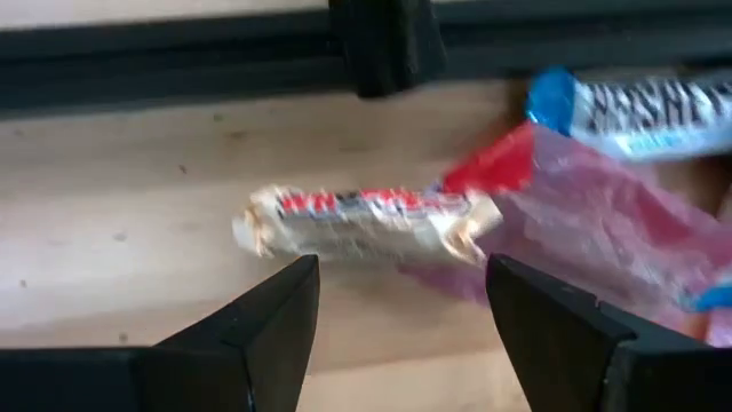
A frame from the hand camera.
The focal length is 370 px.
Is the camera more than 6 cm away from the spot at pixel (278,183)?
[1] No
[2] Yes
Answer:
[2] Yes
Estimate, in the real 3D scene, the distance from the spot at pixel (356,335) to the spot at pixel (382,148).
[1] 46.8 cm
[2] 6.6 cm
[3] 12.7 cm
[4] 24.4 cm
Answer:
[2] 6.6 cm
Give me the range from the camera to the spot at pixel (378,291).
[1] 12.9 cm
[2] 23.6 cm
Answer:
[1] 12.9 cm
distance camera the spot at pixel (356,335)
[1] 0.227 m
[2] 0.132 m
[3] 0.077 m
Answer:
[2] 0.132 m
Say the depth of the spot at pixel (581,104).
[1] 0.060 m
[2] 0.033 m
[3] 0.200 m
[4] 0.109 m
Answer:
[4] 0.109 m
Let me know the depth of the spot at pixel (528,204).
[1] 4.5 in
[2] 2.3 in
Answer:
[1] 4.5 in
